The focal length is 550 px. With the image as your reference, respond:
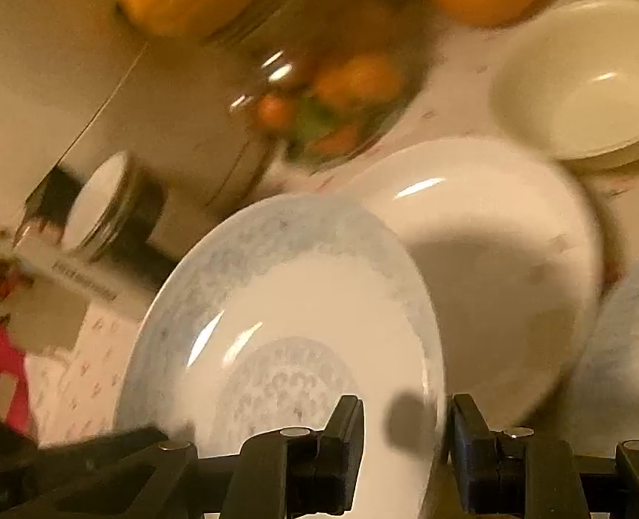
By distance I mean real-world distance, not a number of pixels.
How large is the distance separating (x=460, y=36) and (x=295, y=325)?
27.9cm

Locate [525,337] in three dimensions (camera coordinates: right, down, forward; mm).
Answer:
(92, 35, 237)

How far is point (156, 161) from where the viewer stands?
38.0 centimetres

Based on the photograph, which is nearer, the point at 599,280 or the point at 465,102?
the point at 599,280

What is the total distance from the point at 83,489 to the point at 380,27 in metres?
0.348

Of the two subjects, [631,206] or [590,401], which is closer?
[590,401]

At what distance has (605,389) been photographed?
0.187 m

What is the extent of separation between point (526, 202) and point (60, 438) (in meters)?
0.457

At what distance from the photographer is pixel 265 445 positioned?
92mm

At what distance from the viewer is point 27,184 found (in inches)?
14.61

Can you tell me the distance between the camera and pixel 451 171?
0.289 metres

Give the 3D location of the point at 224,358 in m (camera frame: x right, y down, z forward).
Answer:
(-0.038, 0.038, 0.212)

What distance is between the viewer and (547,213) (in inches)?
9.59

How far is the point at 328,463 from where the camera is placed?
0.100 metres

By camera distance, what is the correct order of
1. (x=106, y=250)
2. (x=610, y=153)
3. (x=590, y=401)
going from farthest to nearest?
1. (x=106, y=250)
2. (x=610, y=153)
3. (x=590, y=401)

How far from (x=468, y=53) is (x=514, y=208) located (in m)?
0.153

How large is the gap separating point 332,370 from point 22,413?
663mm

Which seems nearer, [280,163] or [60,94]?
[60,94]

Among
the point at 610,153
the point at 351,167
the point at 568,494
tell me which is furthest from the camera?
the point at 351,167

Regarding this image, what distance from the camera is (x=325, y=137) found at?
366mm

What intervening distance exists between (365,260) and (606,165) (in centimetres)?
14.0

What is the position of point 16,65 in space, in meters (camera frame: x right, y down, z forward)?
(-0.206, -0.128, 0.314)

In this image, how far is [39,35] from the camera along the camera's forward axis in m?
0.316
